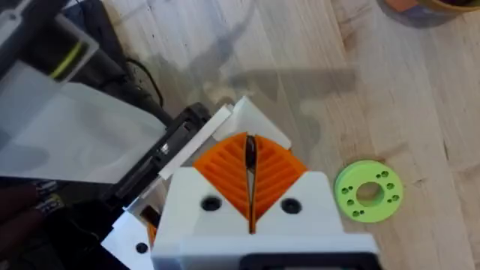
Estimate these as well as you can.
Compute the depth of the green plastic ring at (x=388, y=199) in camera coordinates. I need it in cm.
About 38.3 cm

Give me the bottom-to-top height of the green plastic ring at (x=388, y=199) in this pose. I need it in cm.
About 1.9 cm

